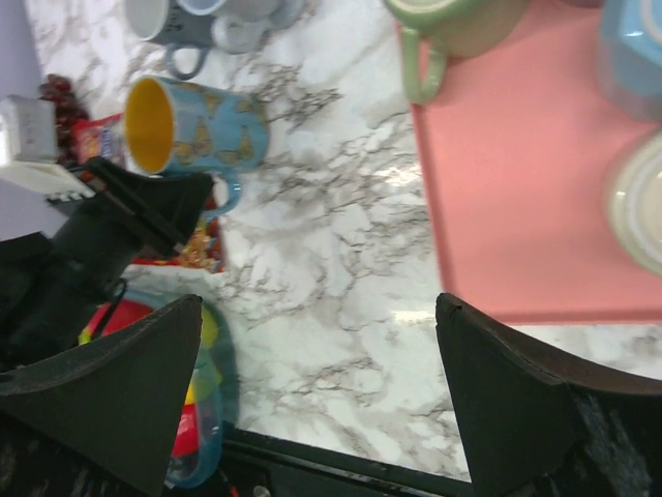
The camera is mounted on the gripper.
Operator: Scanning the gripper right-to-left across the camera view, does it line up with the mug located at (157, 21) after or before crossing where it is now? Answer in JSON.
Robot: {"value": "after"}
Operator: Suppose the pink tray located at (520, 137) gets nudged to the right in the picture; would it end up more centred? Answer in JSON.
Robot: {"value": "no"}
